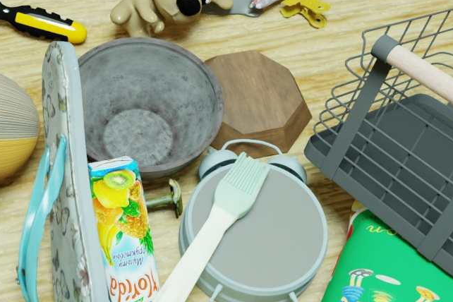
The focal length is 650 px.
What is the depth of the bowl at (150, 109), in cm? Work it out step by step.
Opposite edges: (82, 109), (223, 109)
Physical size ≈ 12.9 cm
Apparent size = 223 - 82 = 141 px
Depth = focal length * physical size / apparent size = 650 * 12.9 / 141 = 59.5 cm
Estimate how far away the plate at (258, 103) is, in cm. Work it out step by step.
Opposite edges: (257, 52), (257, 157)
Physical size ≈ 10.5 cm
Apparent size = 157 - 52 = 105 px
Depth = focal length * physical size / apparent size = 650 * 10.5 / 105 = 65.0 cm
